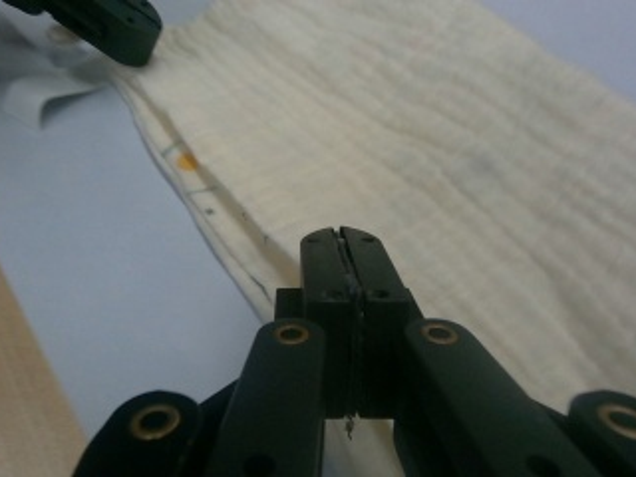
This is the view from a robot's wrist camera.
In camera coordinates, the small white tag at 36,98 has a depth of 193 millimetres.
The point at 219,86 has a depth from the camera of 193 millimetres.
The range from the camera to the point at 470,26 is 206 millimetres.
As for the point at 533,295 and the point at 479,56, the farther away is the point at 479,56.
